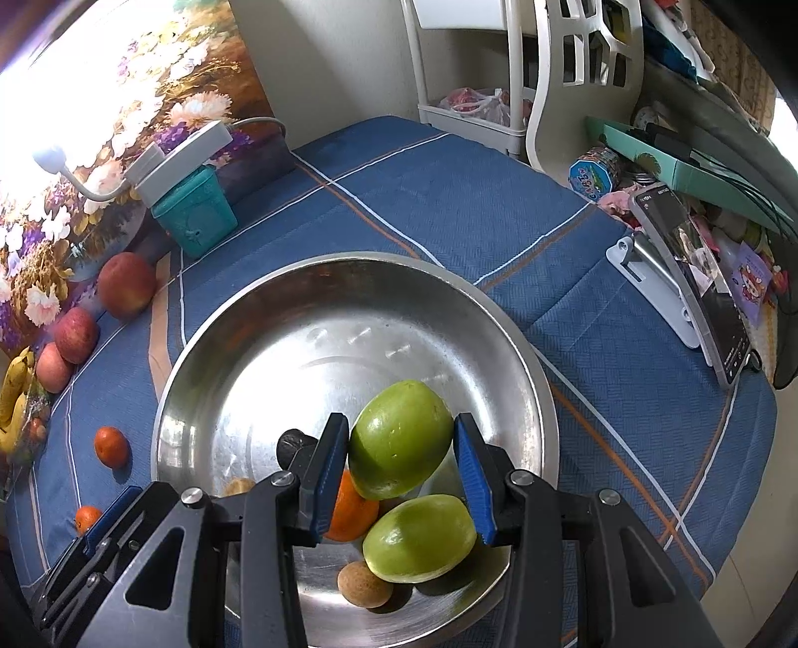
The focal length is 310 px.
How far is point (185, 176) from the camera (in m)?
0.222
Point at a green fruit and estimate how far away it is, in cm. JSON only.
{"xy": [400, 439], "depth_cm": 10.5}
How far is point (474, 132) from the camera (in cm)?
37.9
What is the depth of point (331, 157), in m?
0.352
